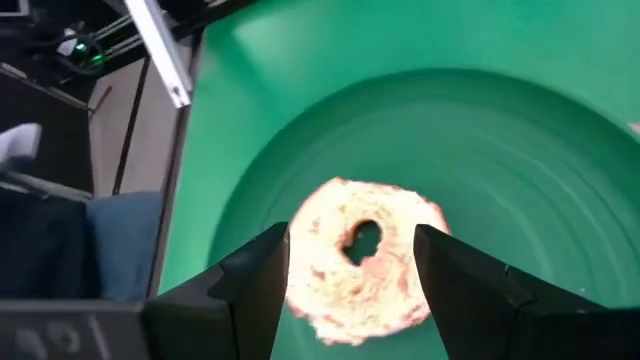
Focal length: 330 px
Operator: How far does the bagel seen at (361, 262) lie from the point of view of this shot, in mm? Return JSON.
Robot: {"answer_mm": 180}
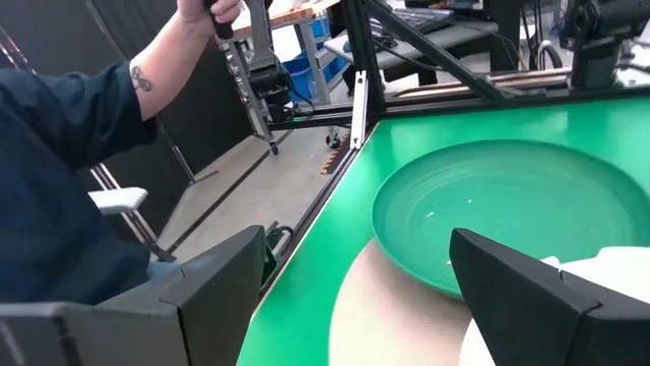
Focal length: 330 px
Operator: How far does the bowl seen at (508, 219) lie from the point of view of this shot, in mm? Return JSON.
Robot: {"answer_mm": 357}
